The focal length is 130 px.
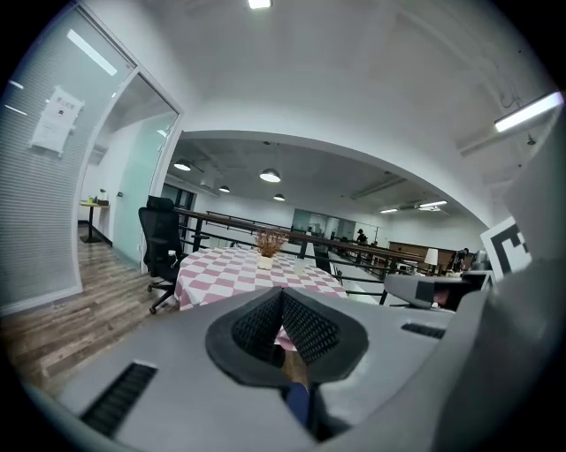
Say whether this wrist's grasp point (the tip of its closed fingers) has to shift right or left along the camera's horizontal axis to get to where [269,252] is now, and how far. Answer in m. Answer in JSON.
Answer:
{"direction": "left", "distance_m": 0.086}

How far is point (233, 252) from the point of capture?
1024 millimetres

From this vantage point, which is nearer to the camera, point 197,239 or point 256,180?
point 197,239

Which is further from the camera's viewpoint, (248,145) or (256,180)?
(256,180)

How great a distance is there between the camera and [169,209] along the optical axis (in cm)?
132.2

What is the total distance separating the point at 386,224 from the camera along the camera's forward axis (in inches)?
217.59

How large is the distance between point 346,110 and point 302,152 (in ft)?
7.833

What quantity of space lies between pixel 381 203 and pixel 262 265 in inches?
269.71

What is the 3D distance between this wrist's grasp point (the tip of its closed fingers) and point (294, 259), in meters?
1.199

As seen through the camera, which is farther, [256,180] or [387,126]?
[256,180]

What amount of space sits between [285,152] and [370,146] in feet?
9.694

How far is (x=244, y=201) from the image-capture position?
5.817m

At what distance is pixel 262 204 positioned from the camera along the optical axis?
19.018 feet

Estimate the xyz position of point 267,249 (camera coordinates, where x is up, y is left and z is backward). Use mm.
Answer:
(-158, 88, -808)

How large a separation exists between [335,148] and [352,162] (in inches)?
110.27

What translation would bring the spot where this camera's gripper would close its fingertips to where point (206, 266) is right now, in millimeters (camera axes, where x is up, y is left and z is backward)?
(-177, 415, -539)

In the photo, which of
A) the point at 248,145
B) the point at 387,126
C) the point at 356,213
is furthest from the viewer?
the point at 356,213

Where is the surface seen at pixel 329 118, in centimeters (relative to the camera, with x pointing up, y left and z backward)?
(139.4, -62.9, -144.3)

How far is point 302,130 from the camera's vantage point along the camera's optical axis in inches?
57.17

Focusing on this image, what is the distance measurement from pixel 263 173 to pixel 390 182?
14.551ft

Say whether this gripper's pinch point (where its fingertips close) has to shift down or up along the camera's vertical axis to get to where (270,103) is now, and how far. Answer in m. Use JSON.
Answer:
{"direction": "up", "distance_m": 1.726}

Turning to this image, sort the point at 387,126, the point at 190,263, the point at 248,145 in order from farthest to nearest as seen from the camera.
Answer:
the point at 248,145 → the point at 387,126 → the point at 190,263

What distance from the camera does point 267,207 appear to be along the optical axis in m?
5.786

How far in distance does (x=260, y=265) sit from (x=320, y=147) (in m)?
1.590

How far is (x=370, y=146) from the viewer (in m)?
1.416

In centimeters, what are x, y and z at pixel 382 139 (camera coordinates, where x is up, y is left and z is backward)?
(118.4, -140.0, -141.2)

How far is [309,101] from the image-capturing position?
4.777 ft
